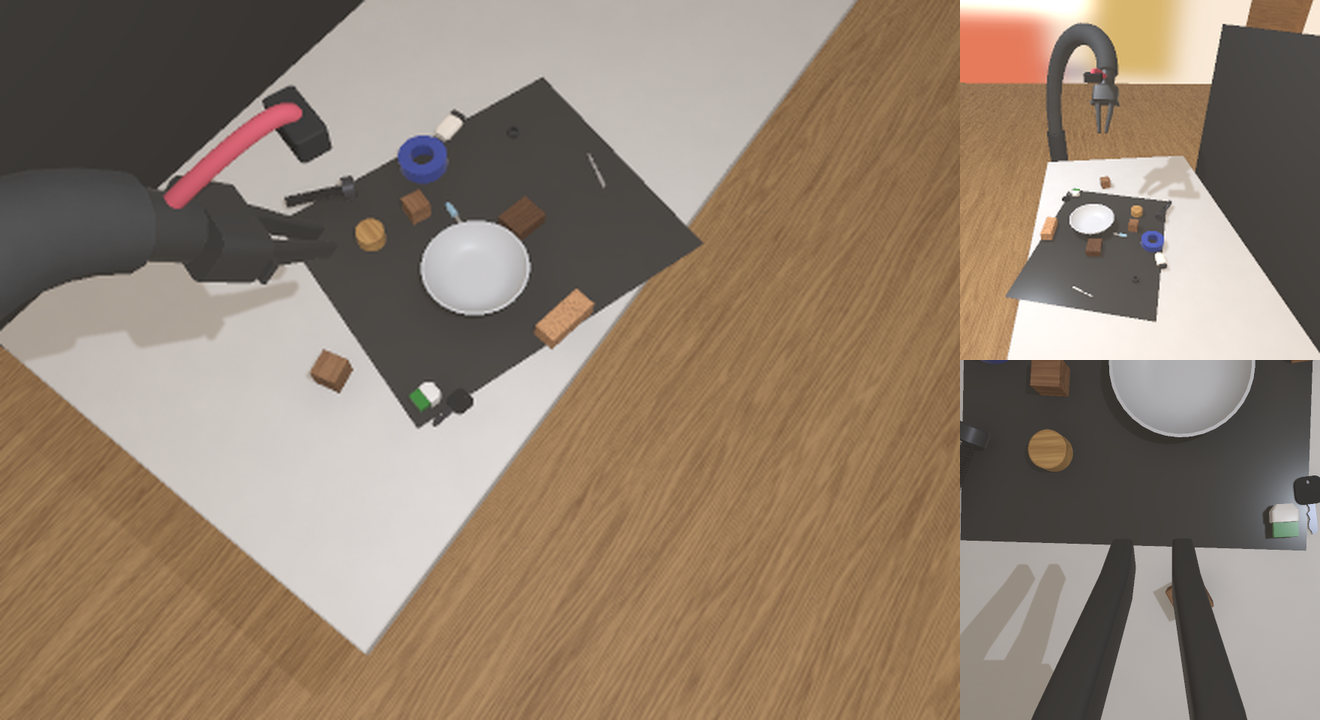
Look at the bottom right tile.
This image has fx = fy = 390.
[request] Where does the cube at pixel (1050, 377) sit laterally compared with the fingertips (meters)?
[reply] 0.107 meters to the left
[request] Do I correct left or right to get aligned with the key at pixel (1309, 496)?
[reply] right
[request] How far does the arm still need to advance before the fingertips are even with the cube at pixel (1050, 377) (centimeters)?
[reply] 26.1 centimeters
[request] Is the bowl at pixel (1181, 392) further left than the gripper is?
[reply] no
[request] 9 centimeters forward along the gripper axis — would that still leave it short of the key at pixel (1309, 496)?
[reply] yes
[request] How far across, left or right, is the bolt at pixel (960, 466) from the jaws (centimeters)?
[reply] 19.8 centimeters to the left
